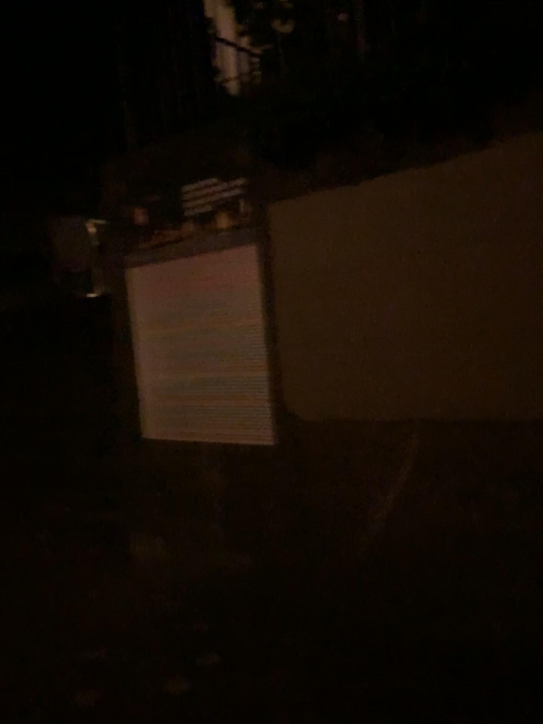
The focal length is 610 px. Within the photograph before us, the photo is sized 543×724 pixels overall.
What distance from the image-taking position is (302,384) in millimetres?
2596

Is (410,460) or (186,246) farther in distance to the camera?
(186,246)

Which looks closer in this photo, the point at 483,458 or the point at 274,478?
the point at 483,458

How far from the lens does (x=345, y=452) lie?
2.49 metres

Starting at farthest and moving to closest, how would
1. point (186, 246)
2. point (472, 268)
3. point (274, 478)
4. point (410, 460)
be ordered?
point (186, 246) > point (274, 478) > point (410, 460) > point (472, 268)

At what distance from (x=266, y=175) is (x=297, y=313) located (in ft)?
2.00

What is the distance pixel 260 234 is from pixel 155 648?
1906mm

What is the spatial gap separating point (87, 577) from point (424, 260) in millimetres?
2677

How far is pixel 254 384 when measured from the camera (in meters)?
2.74

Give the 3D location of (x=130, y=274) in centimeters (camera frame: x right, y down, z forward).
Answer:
(-72, -41, 313)

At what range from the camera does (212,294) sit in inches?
112

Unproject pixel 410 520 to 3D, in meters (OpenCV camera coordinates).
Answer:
(0.54, 0.64, 2.35)

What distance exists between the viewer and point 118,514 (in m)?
3.38

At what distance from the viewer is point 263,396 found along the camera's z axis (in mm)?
2723

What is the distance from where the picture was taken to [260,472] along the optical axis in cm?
277

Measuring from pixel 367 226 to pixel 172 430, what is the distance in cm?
142

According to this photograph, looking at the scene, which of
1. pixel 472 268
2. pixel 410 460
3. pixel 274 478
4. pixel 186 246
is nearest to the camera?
pixel 472 268

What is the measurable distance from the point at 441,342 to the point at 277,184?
97 centimetres

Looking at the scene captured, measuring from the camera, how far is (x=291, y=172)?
2525 millimetres

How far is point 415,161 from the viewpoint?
87.6 inches

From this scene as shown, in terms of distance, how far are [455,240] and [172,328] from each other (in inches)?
56.7

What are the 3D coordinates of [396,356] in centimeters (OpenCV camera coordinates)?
(48, 1, 233)
